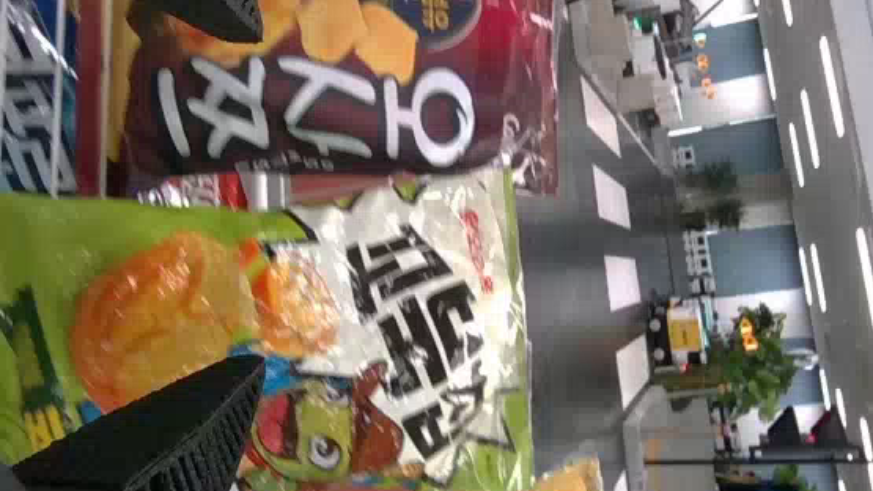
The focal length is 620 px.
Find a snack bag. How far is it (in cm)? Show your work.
Location: (379, 302)
Edge pixels: (13, 360), (522, 333)
Size in the image = √((522 − 13)² + (360 − 333)²) = 510 px
Actual size ≈ 21.0 cm
Distance = focal length × actual size / size in the image = 620 × 21.0 / 510 = 25.5 cm
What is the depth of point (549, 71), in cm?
35.3
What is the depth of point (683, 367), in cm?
652.2
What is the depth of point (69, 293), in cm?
23.9
